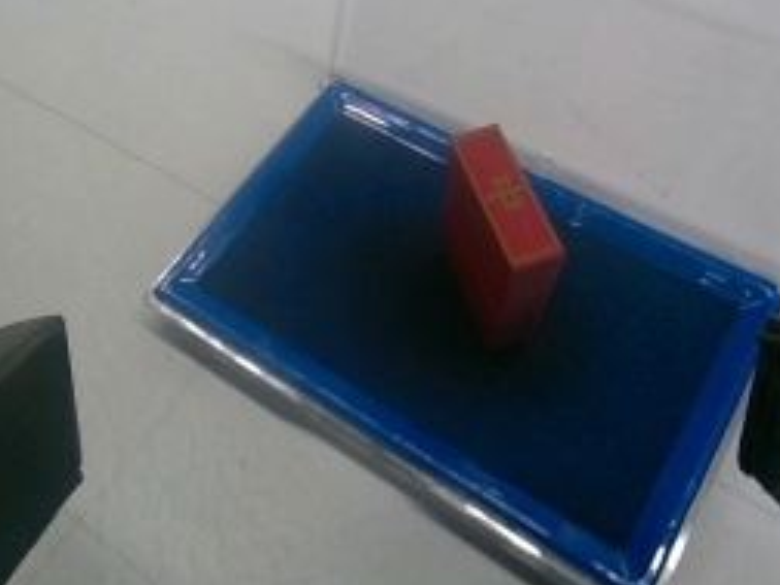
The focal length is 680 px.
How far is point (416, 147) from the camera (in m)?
0.188
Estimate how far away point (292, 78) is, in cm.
22.4
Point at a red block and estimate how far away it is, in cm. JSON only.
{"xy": [499, 236], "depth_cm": 12.5}
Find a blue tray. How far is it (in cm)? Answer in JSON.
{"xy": [218, 323], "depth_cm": 16.9}
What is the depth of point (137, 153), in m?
0.215
